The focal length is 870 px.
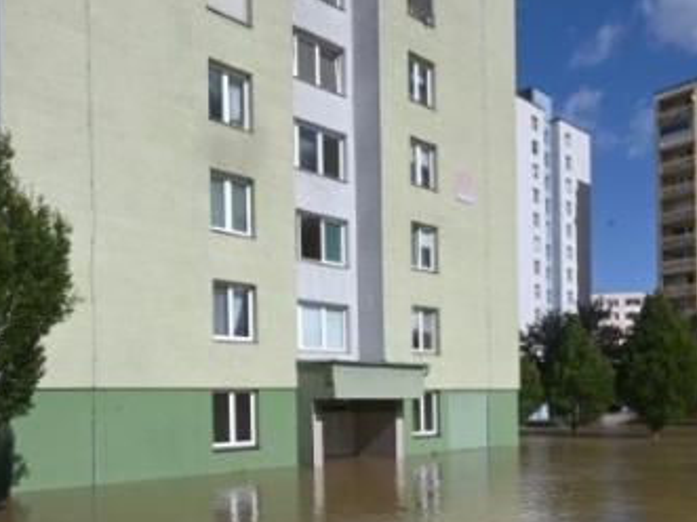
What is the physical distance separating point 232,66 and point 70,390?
9505 mm

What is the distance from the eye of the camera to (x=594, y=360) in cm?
4366

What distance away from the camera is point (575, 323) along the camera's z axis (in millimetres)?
44306

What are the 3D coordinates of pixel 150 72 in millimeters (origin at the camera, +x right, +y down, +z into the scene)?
(-4647, -4380, 20490)

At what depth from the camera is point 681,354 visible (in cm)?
4251

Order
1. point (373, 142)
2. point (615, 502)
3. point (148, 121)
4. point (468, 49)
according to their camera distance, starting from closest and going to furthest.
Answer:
point (615, 502) → point (148, 121) → point (373, 142) → point (468, 49)

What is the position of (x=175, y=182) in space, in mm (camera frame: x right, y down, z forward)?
(-4137, -1871, 20774)

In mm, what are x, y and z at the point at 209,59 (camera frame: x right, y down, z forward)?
(-3509, -4998, 22089)

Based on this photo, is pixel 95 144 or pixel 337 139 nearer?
pixel 95 144

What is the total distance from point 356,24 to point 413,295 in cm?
839

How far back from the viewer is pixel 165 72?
68.5 ft

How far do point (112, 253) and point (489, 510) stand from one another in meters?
9.75

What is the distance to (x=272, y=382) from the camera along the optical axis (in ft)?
74.4

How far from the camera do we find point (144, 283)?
19.7 m

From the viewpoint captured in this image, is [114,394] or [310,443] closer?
[114,394]

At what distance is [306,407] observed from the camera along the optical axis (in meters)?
23.7

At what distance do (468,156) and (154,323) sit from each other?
14413 millimetres

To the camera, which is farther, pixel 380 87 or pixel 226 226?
pixel 380 87

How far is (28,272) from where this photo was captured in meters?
11.8

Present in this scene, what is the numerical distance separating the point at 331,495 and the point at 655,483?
802 cm

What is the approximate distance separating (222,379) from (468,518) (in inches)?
352

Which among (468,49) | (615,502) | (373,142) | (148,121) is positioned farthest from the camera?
(468,49)

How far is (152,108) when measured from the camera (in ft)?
67.0
